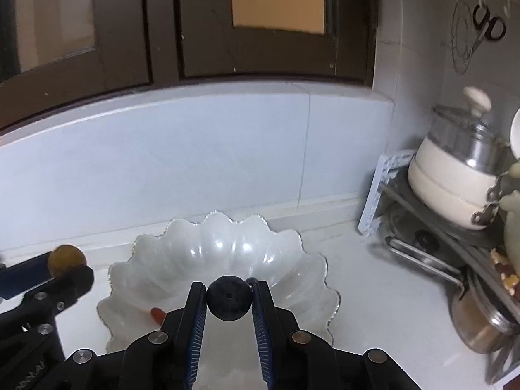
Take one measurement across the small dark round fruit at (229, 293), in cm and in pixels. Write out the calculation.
True size ≈ 2.3 cm
Edges: (229, 275), (229, 321)
Size in the image = 321 - 275 = 46 px
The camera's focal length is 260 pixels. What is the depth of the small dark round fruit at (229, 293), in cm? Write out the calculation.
Depth = focal length · true size / size in the image = 260 · 2.3 / 46 = 13.0 cm
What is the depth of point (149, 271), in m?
0.35
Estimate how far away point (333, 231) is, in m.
0.46
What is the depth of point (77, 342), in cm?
28.7
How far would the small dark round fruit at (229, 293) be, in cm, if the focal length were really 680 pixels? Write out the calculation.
Depth = focal length · true size / size in the image = 680 · 2.3 / 46 = 34.0 cm
